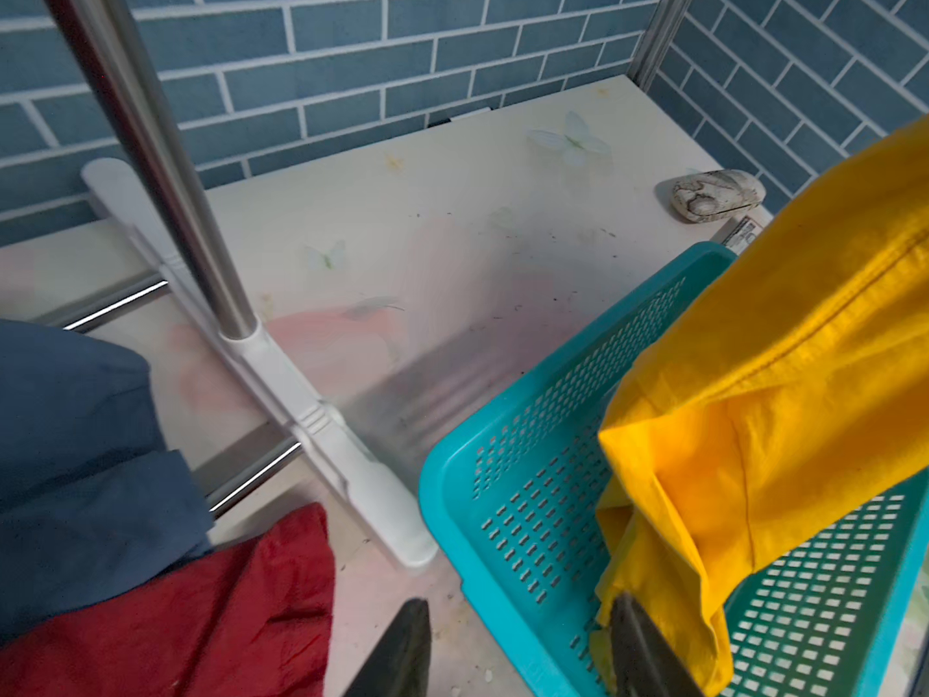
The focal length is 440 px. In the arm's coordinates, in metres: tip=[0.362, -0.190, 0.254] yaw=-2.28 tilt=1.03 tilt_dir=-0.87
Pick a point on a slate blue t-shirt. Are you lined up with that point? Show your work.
Slate blue t-shirt: pixel (32, 423)
Spot straight below the gripper: (424, 624)
Offset right in the picture ≈ -0.243 m
Offset up in the picture ≈ 0.096 m
Picture right, in the arm's axes = (cos(yaw), sin(yaw)) = (cos(-2.28), sin(-2.28)) = (-0.651, -0.759)
Picture up, in the arm's axes = (-sin(yaw), cos(yaw)) = (0.759, -0.651)
Move = offset right × picture right + offset up × picture up = -0.243 × (-0.651, -0.759) + 0.096 × (0.759, -0.651) = (0.231, 0.122) m
Goal = tip + move = (0.362, -0.190) + (0.231, 0.122) = (0.593, -0.068) m
Length of the move = √(0.231² + 0.122²) = 0.261 m
Lined up (within 0.02 m)? 0.261 ≥ 0.02, so no
